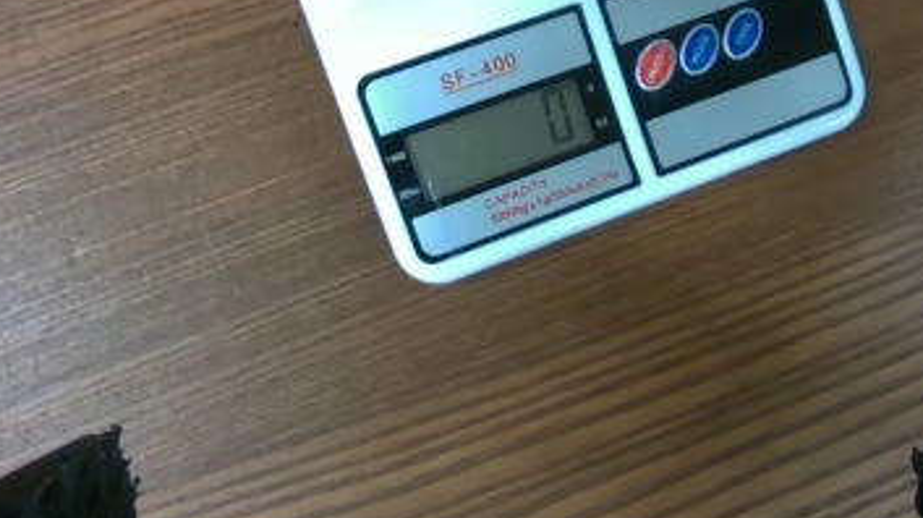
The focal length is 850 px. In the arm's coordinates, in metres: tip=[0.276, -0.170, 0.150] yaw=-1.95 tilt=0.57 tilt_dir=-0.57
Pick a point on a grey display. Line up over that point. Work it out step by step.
Grey display: pixel (495, 142)
Going straight down, the gripper lands at: (475, 354)
Offset right in the image ~ 0.004 m
Offset up in the image ~ 0.061 m
Image right, in the arm's axes = (cos(yaw), sin(yaw)) = (cos(-1.95), sin(-1.95)) = (-0.370, -0.929)
Image up, in the arm's axes = (-sin(yaw), cos(yaw)) = (0.929, -0.370)
Move = offset right * image right + offset up * image up = 0.004 * (-0.370, -0.929) + 0.061 * (0.929, -0.370) = (0.055, -0.026) m
Goal = tip + move = (0.276, -0.170) + (0.055, -0.026) = (0.331, -0.196) m
Distance to move = sqrt(0.055**2 + (-0.026)**2) = 0.061 m
Lined up to begin with (within 0.02 m)? 0.061 >= 0.02, so no
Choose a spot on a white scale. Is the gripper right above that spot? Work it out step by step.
White scale: pixel (571, 79)
Going straight down, the gripper lands at: (475, 354)
Offset right in the image ~ 0.025 m
Offset up in the image ~ 0.079 m
Image right, in the arm's axes = (cos(yaw), sin(yaw)) = (cos(-1.95), sin(-1.95)) = (-0.370, -0.929)
Image up, in the arm's axes = (-sin(yaw), cos(yaw)) = (0.929, -0.370)
Move = offset right * image right + offset up * image up = 0.025 * (-0.370, -0.929) + 0.079 * (0.929, -0.370) = (0.064, -0.052) m
Goal = tip + move = (0.276, -0.170) + (0.064, -0.052) = (0.340, -0.222) m
Distance to move = sqrt(0.064**2 + (-0.052)**2) = 0.082 m
Lined up (within 0.02 m)? 0.082 >= 0.02, so no
